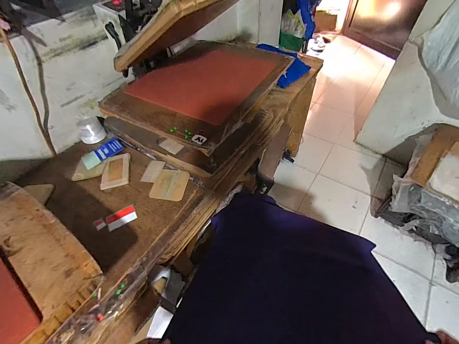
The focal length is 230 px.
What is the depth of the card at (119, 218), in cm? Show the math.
Opposite edges: (106, 225), (135, 211)
Physical size ≈ 9.6 cm
Apparent size = √((135 − 106)² + (225 − 211)²) = 32 px
Distance = focal length × physical size / apparent size = 230 × 9.6 / 32 = 69.0 cm
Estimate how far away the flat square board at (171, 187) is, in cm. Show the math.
Opposite edges: (153, 183), (186, 187)
Physical size ≈ 10.7 cm
Apparent size = √((186 − 153)² + (187 − 183)²) = 33 px
Distance = focal length × physical size / apparent size = 230 × 10.7 / 33 = 74.6 cm
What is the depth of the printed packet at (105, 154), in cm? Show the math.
Opposite edges: (83, 164), (121, 143)
Physical size ≈ 16.3 cm
Apparent size = √((121 − 83)² + (164 − 143)²) = 43 px
Distance = focal length × physical size / apparent size = 230 × 16.3 / 43 = 87.2 cm
